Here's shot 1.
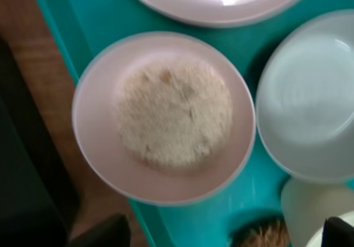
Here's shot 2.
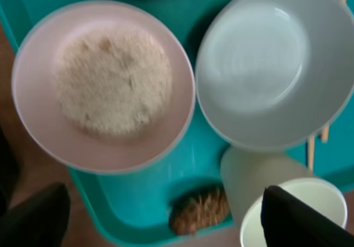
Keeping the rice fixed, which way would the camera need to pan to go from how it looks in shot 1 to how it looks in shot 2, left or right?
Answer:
Right
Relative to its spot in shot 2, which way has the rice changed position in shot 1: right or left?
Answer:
Right
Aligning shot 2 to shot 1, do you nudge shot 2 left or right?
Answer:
Right
